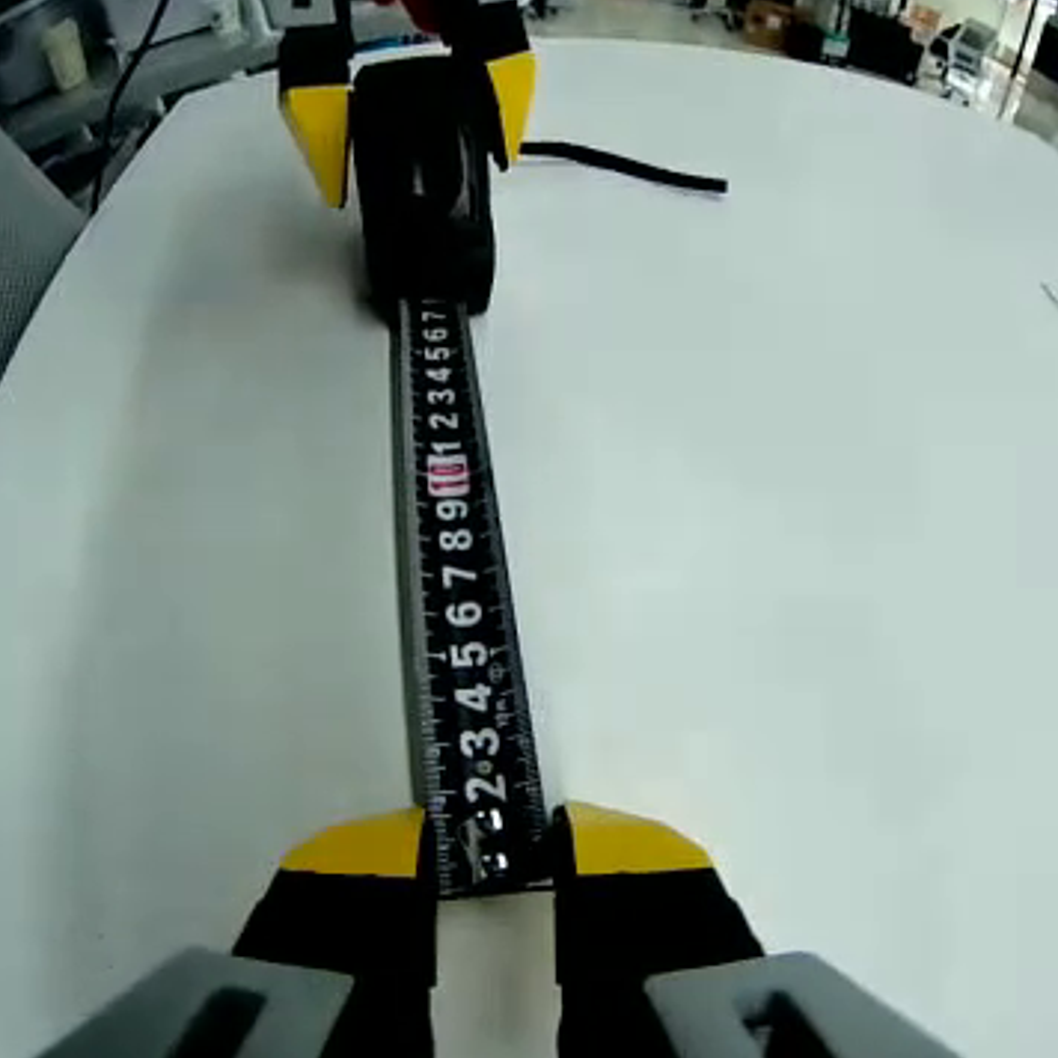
1. Test: the tape measure width greater than 0.012 meters?
Yes
2. How much distance separates the camera from the tape measure?
0.119 meters
